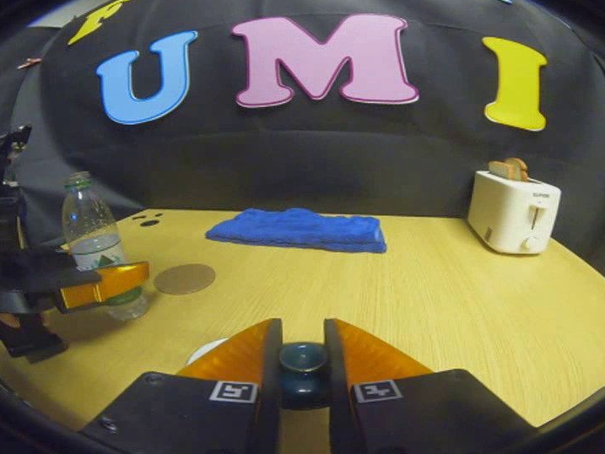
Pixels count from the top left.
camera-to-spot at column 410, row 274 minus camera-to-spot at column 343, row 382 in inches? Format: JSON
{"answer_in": 12.1}
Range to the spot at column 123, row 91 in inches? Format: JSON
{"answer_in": 22.7}
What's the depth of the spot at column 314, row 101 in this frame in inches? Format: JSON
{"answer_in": 21.1}
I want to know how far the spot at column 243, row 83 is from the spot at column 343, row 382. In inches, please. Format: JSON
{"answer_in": 25.9}
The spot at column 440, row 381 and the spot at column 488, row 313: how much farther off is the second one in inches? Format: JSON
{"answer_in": 7.9}
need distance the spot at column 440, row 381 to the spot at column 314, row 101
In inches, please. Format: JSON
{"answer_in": 23.5}
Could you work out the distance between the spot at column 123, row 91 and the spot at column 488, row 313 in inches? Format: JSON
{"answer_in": 39.7}
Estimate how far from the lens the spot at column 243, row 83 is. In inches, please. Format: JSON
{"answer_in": 21.3}
